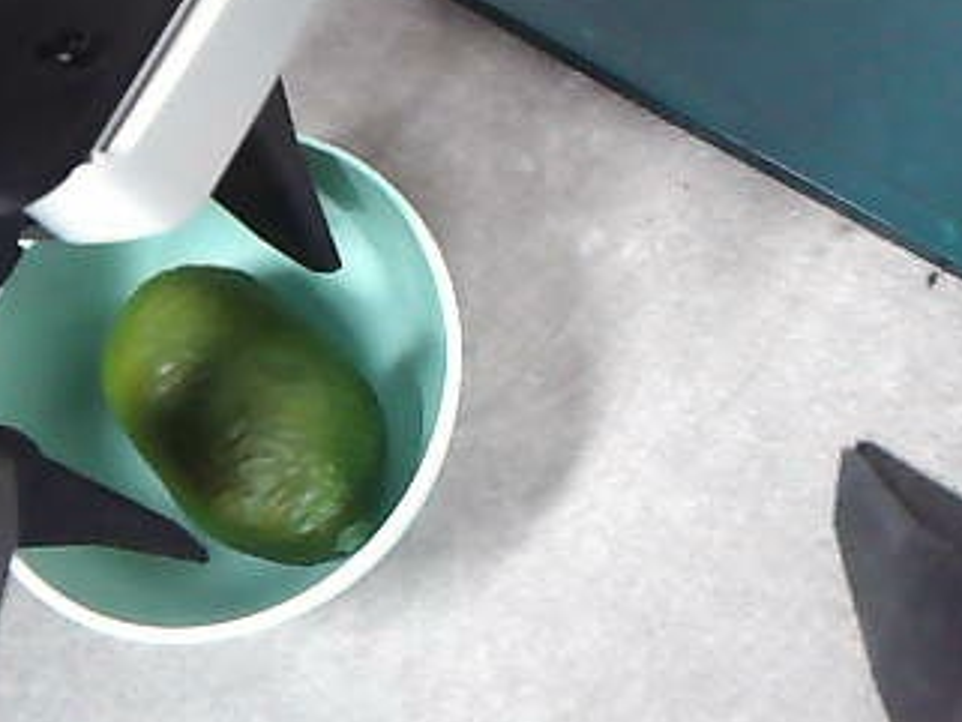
**Question:** How close are the fingertips to the bowl at (427, 310), distance-wise? Give it in mm. Use a full sentence. It may not be in the frame, in which case answer "can't see it".
**Answer:** Measured at the fingertips, my distance to the bowl at (427, 310) is 207mm.

**Question:** Find the avocado. Give the pixel, then the depth in mm. It may not be in the frame, in which case answer "can't see it".
**Answer:** (250, 411), 310mm

